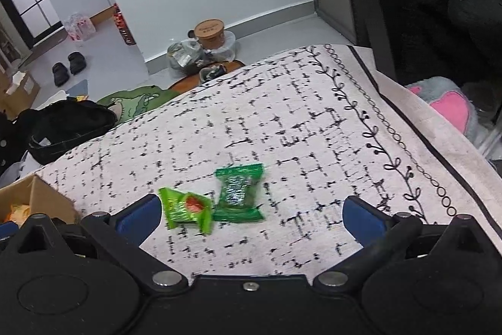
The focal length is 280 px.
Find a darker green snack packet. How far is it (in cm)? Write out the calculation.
Position in the image: (235, 206)
Edges: (237, 166), (238, 222)
Span in the image = √((238 − 237)² + (222 − 166)²) = 56 px
Physical span ≈ 5.6 cm
Distance from the camera = focal length × physical span / span in the image = 280 × 5.6 / 56 = 28.0 cm
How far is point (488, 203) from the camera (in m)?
0.190
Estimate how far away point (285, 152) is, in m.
0.309
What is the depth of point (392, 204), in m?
0.234
